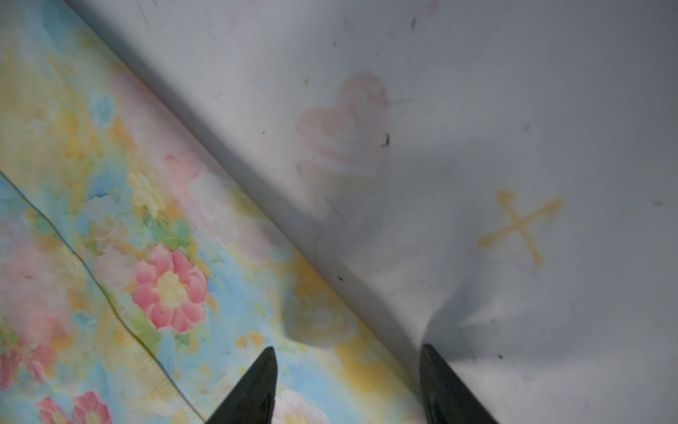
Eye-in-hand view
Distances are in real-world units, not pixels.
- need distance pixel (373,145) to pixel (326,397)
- Looks like 10.7 cm.
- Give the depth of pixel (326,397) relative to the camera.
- The camera is 11.1 cm from pixel (326,397).
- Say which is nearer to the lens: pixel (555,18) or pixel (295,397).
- Pixel (555,18), I think.
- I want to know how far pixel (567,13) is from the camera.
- Roughly 6.6 cm.
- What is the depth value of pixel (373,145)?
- The camera is 8.7 cm from pixel (373,145).
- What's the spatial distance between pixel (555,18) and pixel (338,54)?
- Close to 6.3 cm.
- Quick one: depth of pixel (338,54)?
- It's about 8.4 cm away.
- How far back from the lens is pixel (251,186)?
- Estimated at 10.3 cm.
